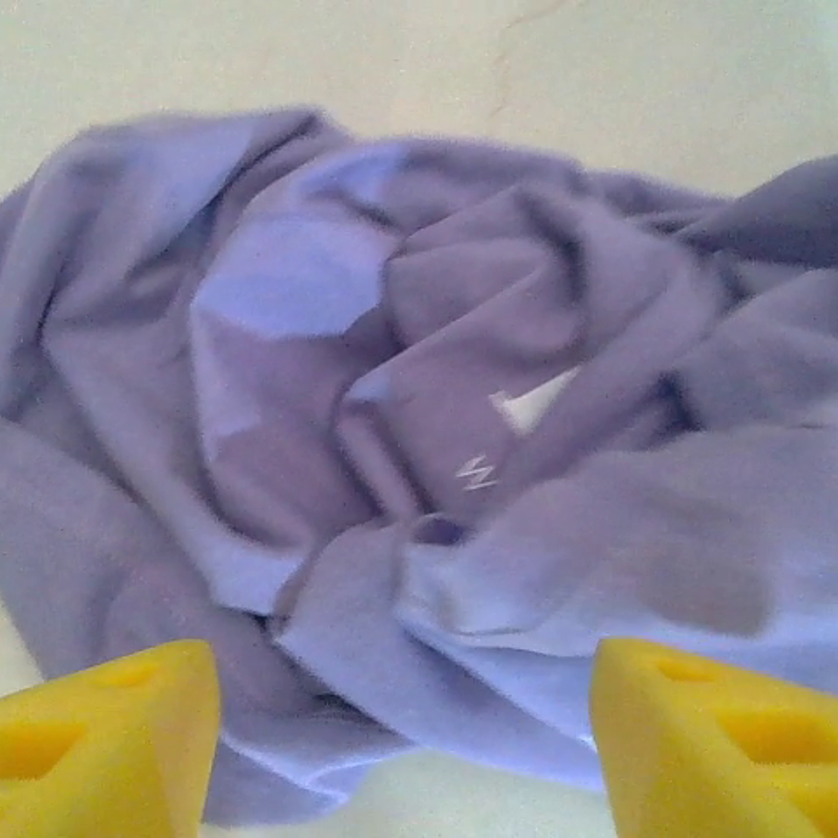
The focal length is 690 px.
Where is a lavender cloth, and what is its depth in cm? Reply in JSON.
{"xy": [402, 419], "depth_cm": 22.0}
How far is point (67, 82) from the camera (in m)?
0.310
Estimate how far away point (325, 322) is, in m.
0.243
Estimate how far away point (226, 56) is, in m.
0.330
